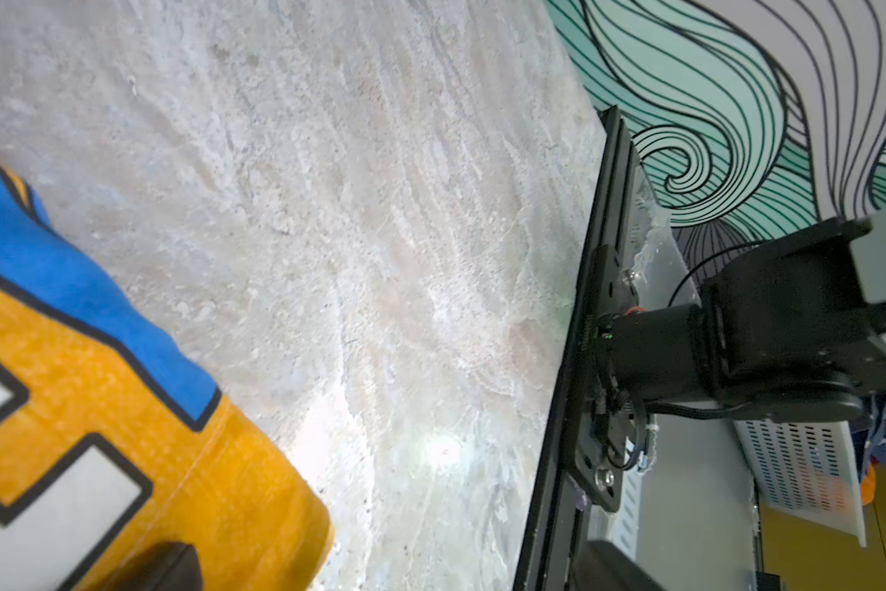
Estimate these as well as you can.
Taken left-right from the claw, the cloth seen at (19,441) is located 63 mm left.
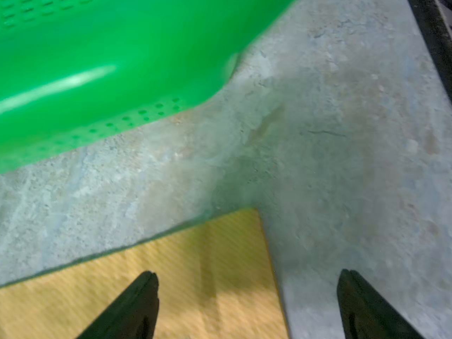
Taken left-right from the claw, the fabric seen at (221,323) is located 11 mm left.
